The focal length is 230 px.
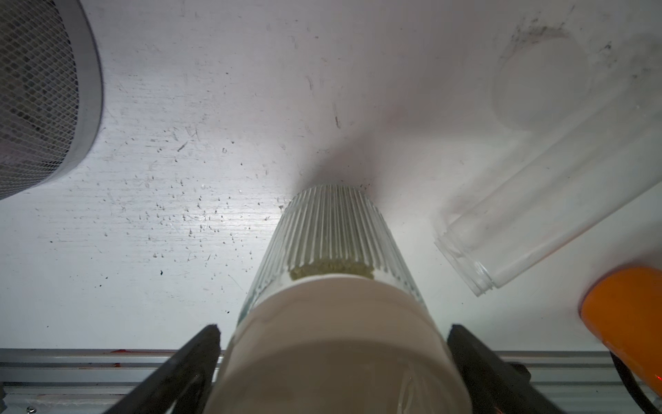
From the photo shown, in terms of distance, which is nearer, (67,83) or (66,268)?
(67,83)

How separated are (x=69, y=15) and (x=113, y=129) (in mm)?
64

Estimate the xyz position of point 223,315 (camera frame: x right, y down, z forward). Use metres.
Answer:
(-0.111, 0.106, 0.238)

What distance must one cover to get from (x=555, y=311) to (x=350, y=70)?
30.9 centimetres

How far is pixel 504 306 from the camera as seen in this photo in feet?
0.798

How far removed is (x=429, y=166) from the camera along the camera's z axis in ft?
0.624

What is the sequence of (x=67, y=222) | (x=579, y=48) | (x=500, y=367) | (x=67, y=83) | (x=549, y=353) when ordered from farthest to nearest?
(x=549, y=353) > (x=67, y=222) > (x=579, y=48) > (x=67, y=83) > (x=500, y=367)

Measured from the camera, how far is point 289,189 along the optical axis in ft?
0.638

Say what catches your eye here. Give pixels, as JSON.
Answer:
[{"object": "cream lid", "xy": [338, 331]}]

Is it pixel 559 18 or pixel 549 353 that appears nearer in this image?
pixel 559 18

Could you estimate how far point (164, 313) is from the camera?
0.236 meters

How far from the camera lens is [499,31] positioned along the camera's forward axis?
159 mm

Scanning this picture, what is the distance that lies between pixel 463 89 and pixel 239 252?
8.76 inches

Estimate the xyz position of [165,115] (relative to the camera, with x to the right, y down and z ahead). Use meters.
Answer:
(-0.124, -0.061, 0.172)

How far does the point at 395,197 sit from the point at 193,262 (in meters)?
0.193

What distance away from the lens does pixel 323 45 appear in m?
0.159

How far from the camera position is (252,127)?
17.6cm

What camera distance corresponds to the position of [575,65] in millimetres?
167
